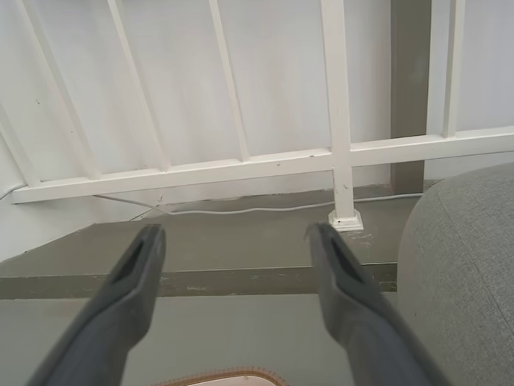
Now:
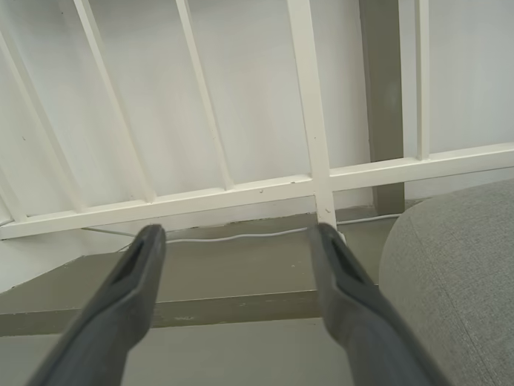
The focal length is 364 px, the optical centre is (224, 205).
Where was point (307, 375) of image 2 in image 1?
[317, 349]
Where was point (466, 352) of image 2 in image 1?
[497, 327]
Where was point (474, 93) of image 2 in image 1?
[505, 70]
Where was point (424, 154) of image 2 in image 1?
[450, 131]
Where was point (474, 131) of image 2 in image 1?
[501, 111]
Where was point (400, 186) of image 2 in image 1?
[421, 164]
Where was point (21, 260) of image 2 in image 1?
[34, 225]
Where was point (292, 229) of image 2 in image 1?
[307, 205]
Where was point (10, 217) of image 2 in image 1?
[23, 182]
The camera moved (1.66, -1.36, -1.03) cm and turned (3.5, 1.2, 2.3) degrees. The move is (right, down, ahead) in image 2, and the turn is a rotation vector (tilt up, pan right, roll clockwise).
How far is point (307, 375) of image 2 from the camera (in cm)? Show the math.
Same point in image 1: (317, 349)
Lens distortion: small
Without the rotation = (317, 349) rotated by (-3.5, -1.2, -2.3) degrees = (318, 371)
Disparity in x = 318 − 307 = 11 px
Pixels from centre = 318 − 224 = 94 px
Depth = (focal length × move right − pixels from centre × move ahead) / disparity = (364 × 1.66 − 94 × (-1.03)) / 11 = (604.24 − (-96.82)) / 11 = 701.06 / 11 = 63.7 cm
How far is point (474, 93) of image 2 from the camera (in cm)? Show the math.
Same point in image 1: (505, 70)
Lens distortion: too large to triangulate
Depth by eye ≈ 83.6 cm
